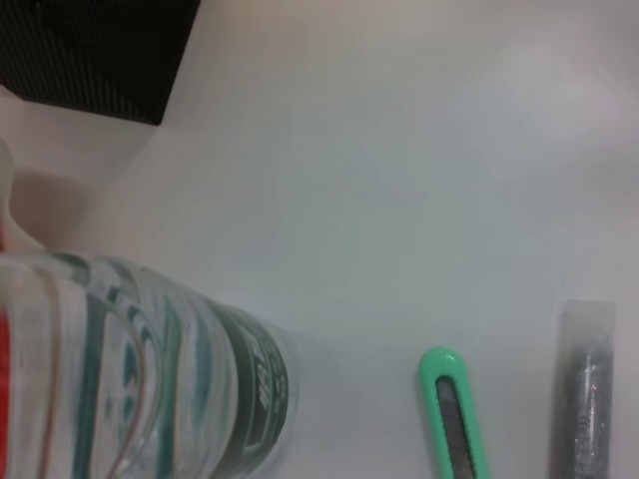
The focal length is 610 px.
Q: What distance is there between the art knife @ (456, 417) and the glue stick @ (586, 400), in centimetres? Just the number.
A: 4.3
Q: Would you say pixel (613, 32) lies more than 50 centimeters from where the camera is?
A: No.
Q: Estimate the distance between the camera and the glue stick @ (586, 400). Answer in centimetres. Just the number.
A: 20.6
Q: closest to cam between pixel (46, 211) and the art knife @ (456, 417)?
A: art knife @ (456, 417)
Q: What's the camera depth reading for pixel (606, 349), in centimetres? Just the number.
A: 20.9
